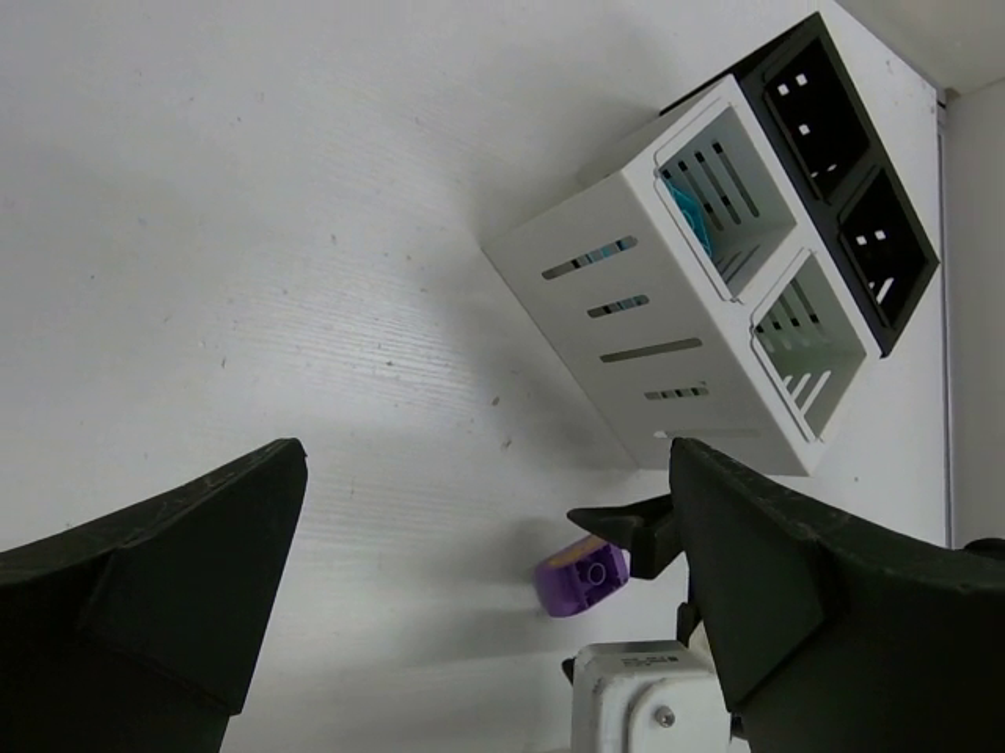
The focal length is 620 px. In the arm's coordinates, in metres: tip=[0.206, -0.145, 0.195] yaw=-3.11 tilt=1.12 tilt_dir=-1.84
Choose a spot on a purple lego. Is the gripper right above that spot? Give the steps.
Purple lego: pixel (588, 571)
Where the gripper would land: (300, 466)
Error right in the picture ~ 0.167 m
Error up in the picture ~ -0.062 m
Picture right, in the arm's axes = (cos(yaw), sin(yaw)) = (cos(-3.11), sin(-3.11)) = (-1.000, -0.032)
Picture up, in the arm's axes = (-sin(yaw), cos(yaw)) = (0.032, -1.000)
Move = error right * picture right + error up * picture up = 0.167 * (-1.000, -0.032) + (-0.062) * (0.032, -1.000) = (-0.169, 0.057) m
New position = tip + move = (0.206, -0.145) + (-0.169, 0.057) = (0.037, -0.088) m
Distance to move = sqrt((-0.169)**2 + 0.057**2) = 0.178 m
Lined up (within 0.02 m)? 0.178 >= 0.02, so no
